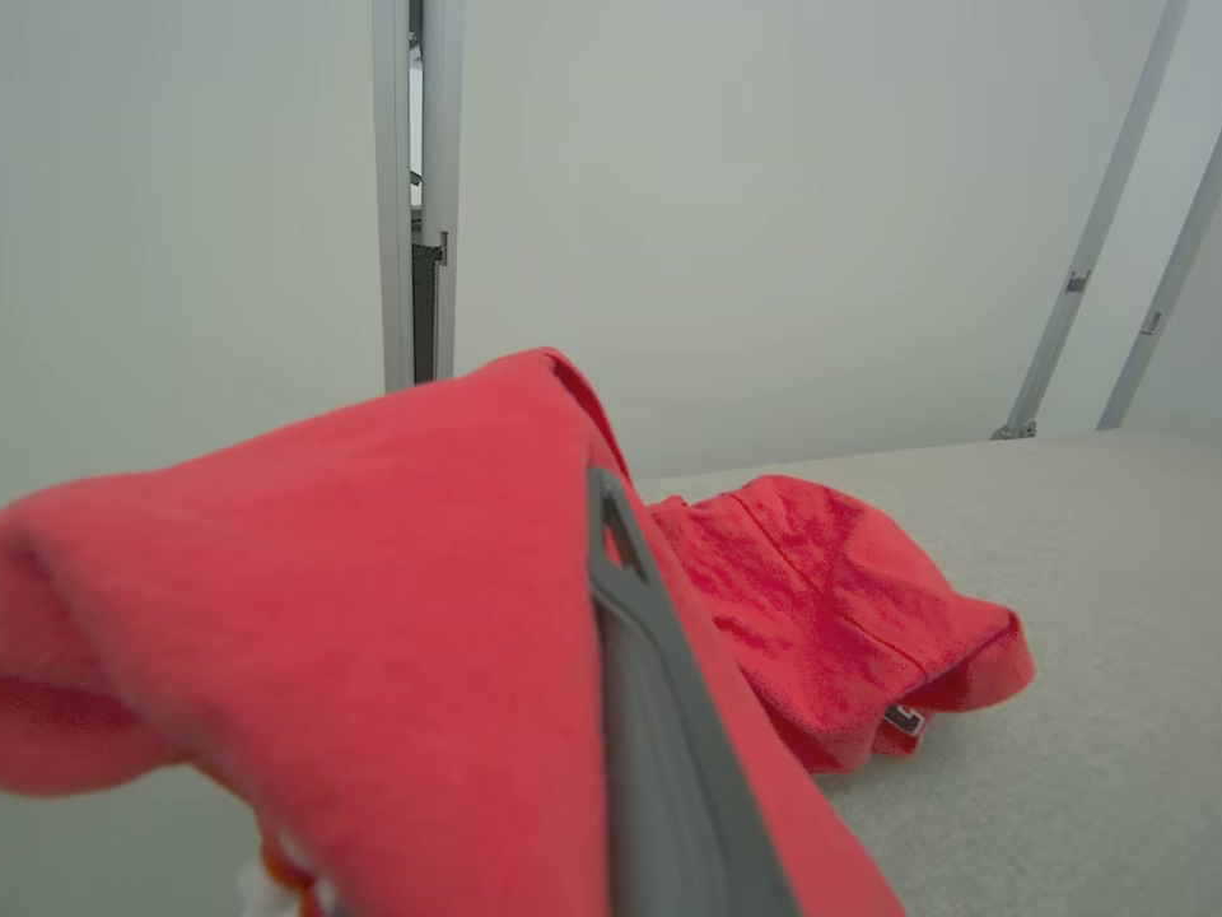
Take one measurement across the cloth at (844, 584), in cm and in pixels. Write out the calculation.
True size ≈ 12.2 cm
Edge pixels: (780, 476), (926, 724)
Size in pixels = √((926 − 780)² + (724 − 476)²) = 288 px
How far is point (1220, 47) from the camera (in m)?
0.85
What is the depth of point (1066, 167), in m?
0.93
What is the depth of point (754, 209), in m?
0.75
